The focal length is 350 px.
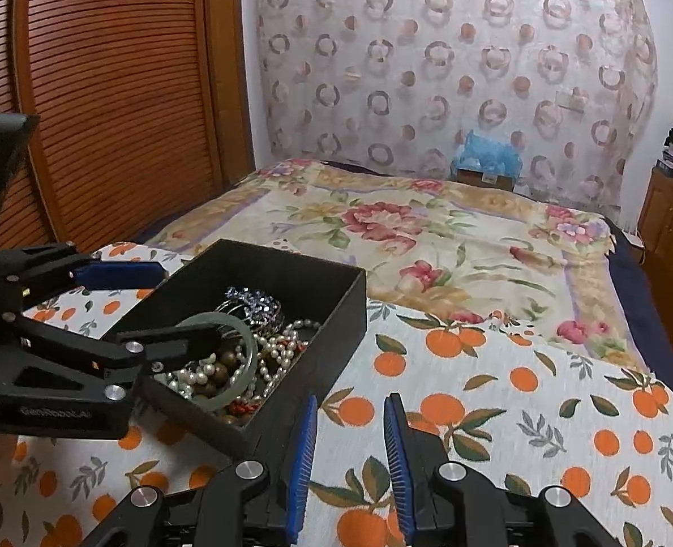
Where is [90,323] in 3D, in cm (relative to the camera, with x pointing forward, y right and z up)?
(28.7, -25.0, -4.1)

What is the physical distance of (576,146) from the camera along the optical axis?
58.09 inches

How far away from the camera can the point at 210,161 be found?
127.3 centimetres

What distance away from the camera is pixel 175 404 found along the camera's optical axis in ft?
0.53

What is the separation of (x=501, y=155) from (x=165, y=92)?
5.324ft

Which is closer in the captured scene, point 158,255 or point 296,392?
point 296,392

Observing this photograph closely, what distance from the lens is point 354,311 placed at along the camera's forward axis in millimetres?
215

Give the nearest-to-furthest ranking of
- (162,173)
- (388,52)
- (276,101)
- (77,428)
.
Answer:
(77,428) → (162,173) → (388,52) → (276,101)

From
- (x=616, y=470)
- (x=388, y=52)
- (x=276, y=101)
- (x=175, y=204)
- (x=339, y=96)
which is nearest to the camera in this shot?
(x=616, y=470)

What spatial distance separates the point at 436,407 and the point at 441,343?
0.05 m

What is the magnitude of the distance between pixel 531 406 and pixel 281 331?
0.18 m

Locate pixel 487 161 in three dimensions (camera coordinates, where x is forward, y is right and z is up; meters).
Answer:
(1.705, 0.805, 0.632)

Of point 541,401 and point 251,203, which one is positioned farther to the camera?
point 251,203

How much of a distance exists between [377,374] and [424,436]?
0.13m

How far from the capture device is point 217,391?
0.21m

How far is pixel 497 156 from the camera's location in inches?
66.44

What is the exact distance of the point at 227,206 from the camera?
1108 mm

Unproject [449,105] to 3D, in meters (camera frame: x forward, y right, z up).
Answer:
(1.718, 0.608, 0.958)

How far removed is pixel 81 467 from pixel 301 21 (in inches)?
89.87

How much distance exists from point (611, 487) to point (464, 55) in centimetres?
199.5

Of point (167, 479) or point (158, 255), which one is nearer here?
point (167, 479)

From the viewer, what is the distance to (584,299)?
2.319ft

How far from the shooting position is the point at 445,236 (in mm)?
967
